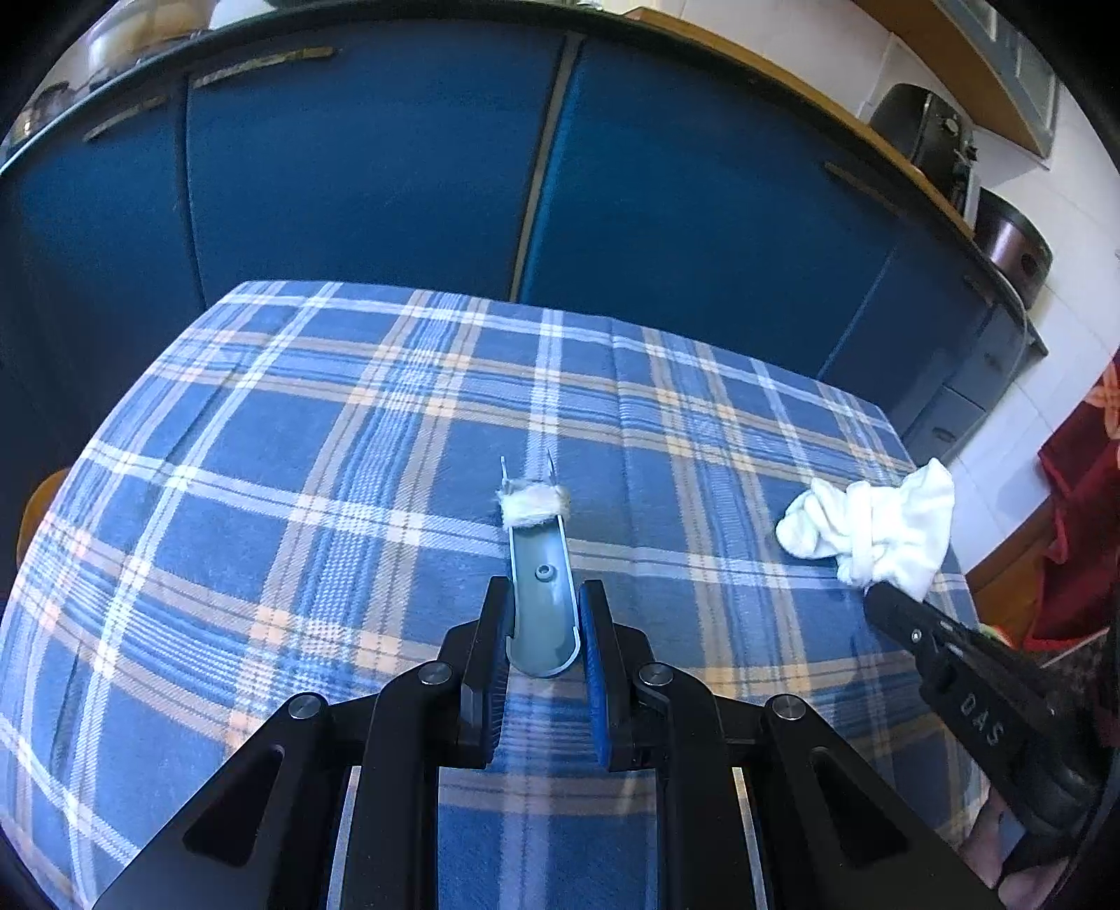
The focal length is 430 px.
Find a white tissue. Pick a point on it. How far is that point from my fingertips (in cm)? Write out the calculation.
Where the fingertips would meet: at (550, 591), depth ≈ 13.1 cm
White tissue: at (530, 503), depth ≈ 13.3 cm
Ahead = object depth - fingertip depth = 13.3 - 13.1 = 0.2 cm
Right of the fingertips ≈ -0.6 cm
Down from the fingertips ≈ -2.7 cm
Straight-line distance = √(ahead² + right² + down²) = √(0.2² + (-0.6)² + (-2.7)²) = 2.8 cm
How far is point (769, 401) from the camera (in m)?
0.255
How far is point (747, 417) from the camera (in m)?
0.236
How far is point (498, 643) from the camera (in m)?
0.089
